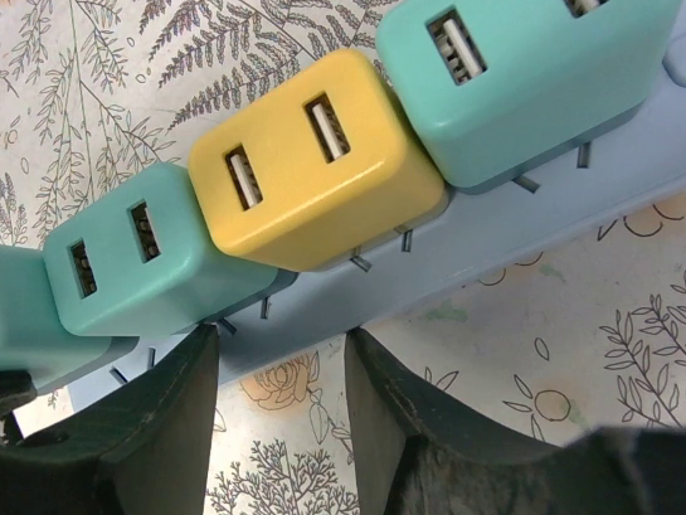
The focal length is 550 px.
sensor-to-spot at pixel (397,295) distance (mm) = 134
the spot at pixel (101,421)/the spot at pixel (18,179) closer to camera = spot at pixel (101,421)
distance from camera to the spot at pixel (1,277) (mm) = 104
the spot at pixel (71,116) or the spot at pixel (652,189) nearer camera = spot at pixel (652,189)
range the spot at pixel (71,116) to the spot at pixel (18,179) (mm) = 38
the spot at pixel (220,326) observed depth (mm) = 147
